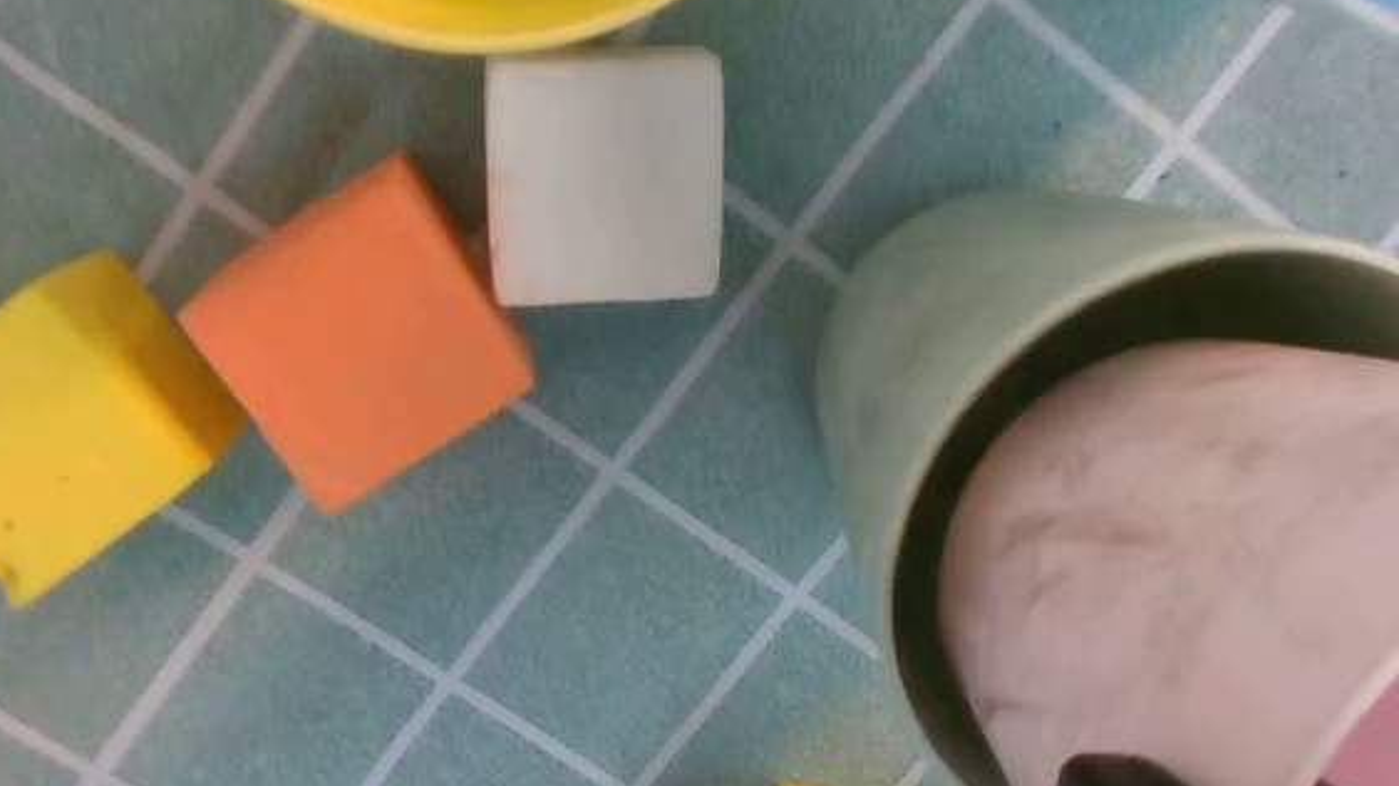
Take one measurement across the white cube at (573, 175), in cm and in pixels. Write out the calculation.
True size ≈ 3.3 cm
Edges: (488, 178), (724, 172)
Apparent size = √((724 − 488)² + (178 − 172)²) = 236 px
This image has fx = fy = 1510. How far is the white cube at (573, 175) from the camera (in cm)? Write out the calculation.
Depth = focal length × true size ÷ apparent size = 1510 × 3.3 ÷ 236 = 21.1 cm
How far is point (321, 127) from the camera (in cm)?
23.4
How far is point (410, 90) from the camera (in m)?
0.233
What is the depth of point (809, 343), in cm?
24.8
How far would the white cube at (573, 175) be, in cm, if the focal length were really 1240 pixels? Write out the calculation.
Depth = focal length × true size ÷ apparent size = 1240 × 3.3 ÷ 236 = 17.3 cm
